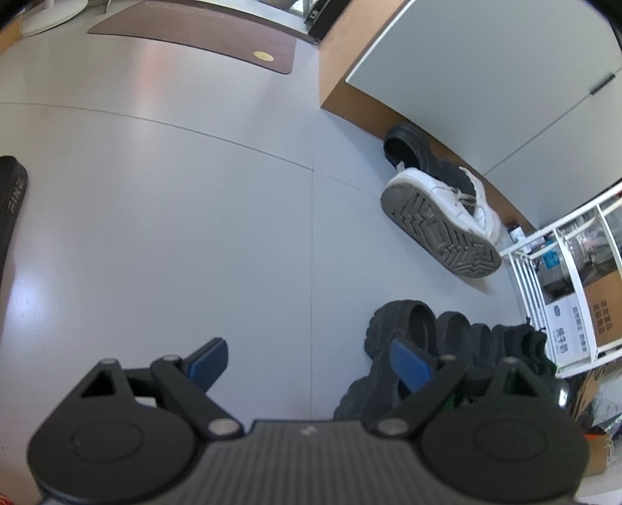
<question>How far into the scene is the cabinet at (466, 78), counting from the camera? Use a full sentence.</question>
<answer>The z-distance from the camera to the cabinet at (466, 78) is 43.4 centimetres.</answer>
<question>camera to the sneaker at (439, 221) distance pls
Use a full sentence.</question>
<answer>The distance from the camera to the sneaker at (439, 221) is 47.5 centimetres.</answer>
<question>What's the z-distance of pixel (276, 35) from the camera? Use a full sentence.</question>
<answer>Pixel (276, 35) is at a depth of 66.9 centimetres.</answer>
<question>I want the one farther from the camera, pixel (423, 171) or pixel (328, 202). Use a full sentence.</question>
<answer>Of pixel (423, 171) and pixel (328, 202), the one with the larger depth is pixel (423, 171).</answer>
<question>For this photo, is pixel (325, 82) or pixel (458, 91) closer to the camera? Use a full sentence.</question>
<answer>In the comparison between pixel (325, 82) and pixel (458, 91), the closer to the camera is pixel (458, 91).</answer>
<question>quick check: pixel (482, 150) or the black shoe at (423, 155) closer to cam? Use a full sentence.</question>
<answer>In the depth comparison of pixel (482, 150) and the black shoe at (423, 155), the closer one is the black shoe at (423, 155).</answer>
